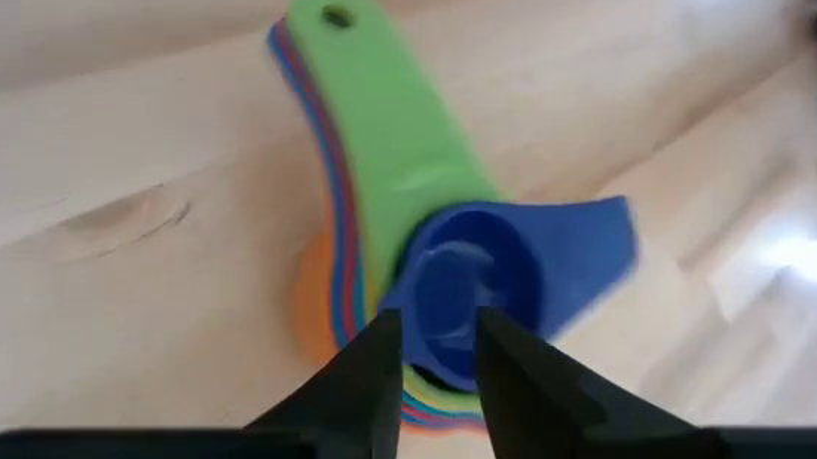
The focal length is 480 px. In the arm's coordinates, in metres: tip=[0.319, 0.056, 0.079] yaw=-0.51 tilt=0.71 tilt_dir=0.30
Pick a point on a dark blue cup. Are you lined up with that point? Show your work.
Dark blue cup: at (455, 284)
Where the gripper would land if it went straight down: (301, 317)
Offset right in the picture ≈ 0.025 m
Offset up in the picture ≈ 0.011 m
Picture right, in the arm's axes = (cos(yaw), sin(yaw)) = (cos(-0.51), sin(-0.51)) = (0.873, -0.488)
Picture up, in the arm's axes = (-sin(yaw), cos(yaw)) = (0.488, 0.873)
Move = offset right * picture right + offset up * picture up = 0.025 * (0.873, -0.488) + 0.011 * (0.488, 0.873) = (0.027, -0.003) m
Target = tip + move = (0.319, 0.056) + (0.027, -0.003) = (0.346, 0.053) m
Length of the move = sqrt(0.027^2 + (-0.003)^2) = 0.027 m
Lined up (within 0.02 m)? 0.027 >= 0.02, so no
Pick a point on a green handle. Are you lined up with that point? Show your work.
Green handle: at (370, 137)
Where the gripper would land if it went straight down: (301, 317)
Offset right in the picture ≈ -0.003 m
Offset up in the picture ≈ 0.053 m
Picture right, in the arm's axes = (cos(yaw), sin(yaw)) = (cos(-0.51), sin(-0.51)) = (0.873, -0.488)
Picture up, in the arm's axes = (-sin(yaw), cos(yaw)) = (0.488, 0.873)
Move = offset right * picture right + offset up * picture up = -0.003 * (0.873, -0.488) + 0.053 * (0.488, 0.873) = (0.023, 0.048) m
Target = tip + move = (0.319, 0.056) + (0.023, 0.048) = (0.342, 0.104) m
Length of the move = sqrt(0.023^2 + 0.048^2) = 0.053 m
Lined up (within 0.02 m)? 0.053 >= 0.02, so no
